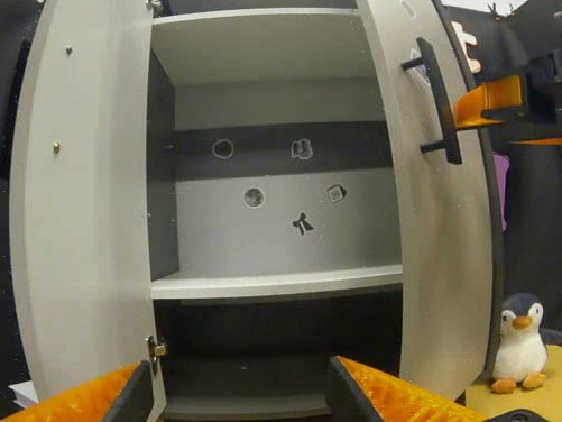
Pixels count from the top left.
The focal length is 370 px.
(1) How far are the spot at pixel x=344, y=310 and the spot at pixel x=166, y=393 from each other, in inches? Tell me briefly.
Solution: About 15.4 inches, straight-line.
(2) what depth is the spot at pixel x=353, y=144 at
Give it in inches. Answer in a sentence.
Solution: I'd say 28.5 inches.
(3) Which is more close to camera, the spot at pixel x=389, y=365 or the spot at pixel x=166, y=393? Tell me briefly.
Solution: Should be the spot at pixel x=166, y=393.
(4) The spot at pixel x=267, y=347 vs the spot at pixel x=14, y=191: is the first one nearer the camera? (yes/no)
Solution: No
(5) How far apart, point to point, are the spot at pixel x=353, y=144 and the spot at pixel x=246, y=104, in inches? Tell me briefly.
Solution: Roughly 9.5 inches in a straight line.
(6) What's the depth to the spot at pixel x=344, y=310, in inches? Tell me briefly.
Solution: 27.4 inches.
